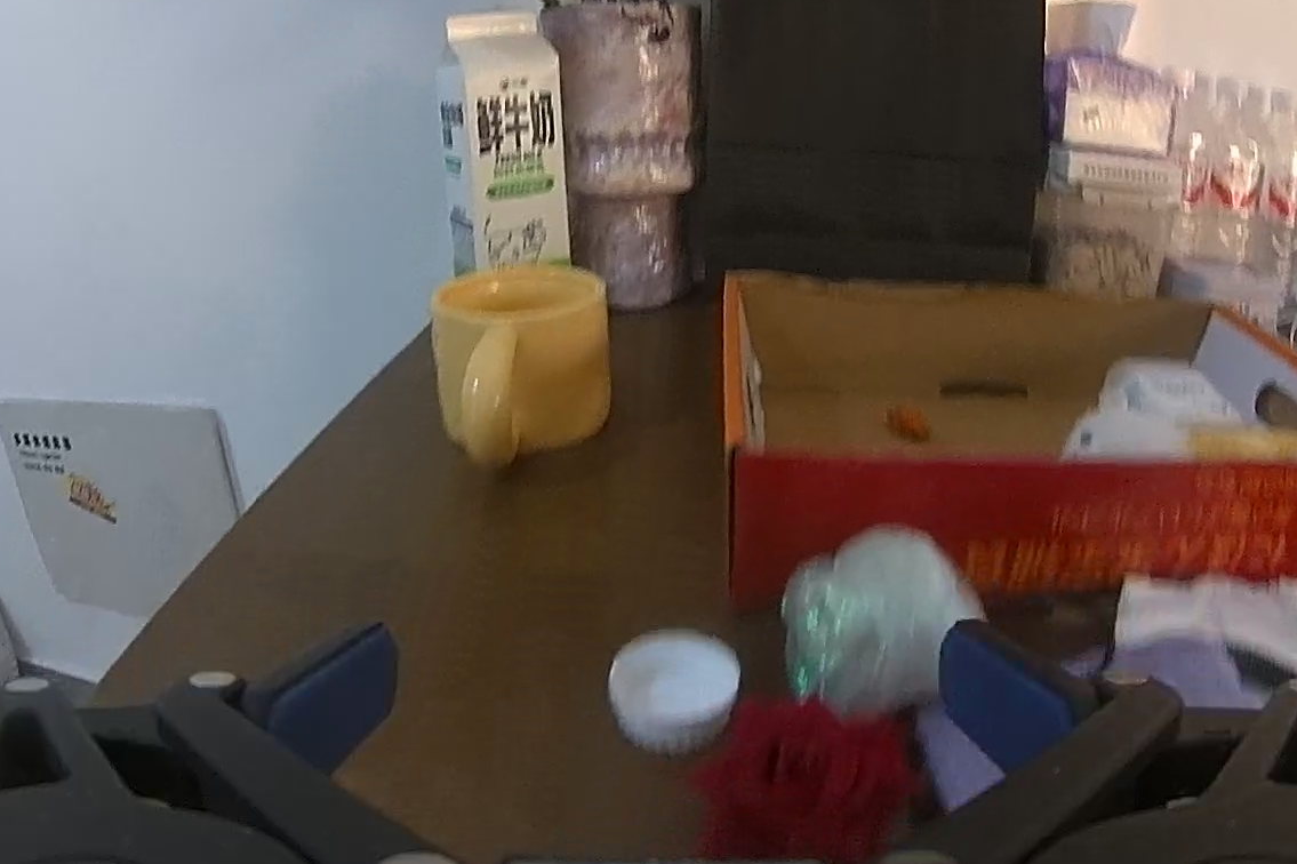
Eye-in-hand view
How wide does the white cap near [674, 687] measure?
42 millimeters.
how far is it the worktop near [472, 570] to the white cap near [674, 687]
123 millimeters.
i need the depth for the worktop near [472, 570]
352 millimeters.
